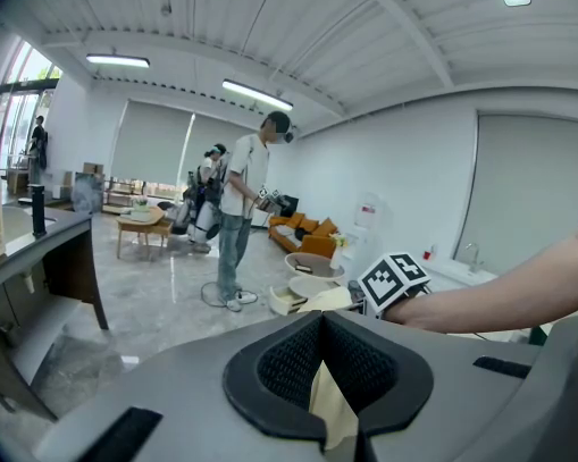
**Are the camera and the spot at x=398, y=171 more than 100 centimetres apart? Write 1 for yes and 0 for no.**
1

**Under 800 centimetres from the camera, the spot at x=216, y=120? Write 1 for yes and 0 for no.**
1

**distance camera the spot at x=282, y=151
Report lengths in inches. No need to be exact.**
The camera is 168 inches from the spot at x=282, y=151.

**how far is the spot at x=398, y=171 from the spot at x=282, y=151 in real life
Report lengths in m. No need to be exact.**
Just about 3.16 metres.

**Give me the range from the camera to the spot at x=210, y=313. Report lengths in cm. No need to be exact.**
It's roughly 132 centimetres from the lens.

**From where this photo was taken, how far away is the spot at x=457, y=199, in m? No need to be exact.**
The camera is 1.22 metres from the spot at x=457, y=199.

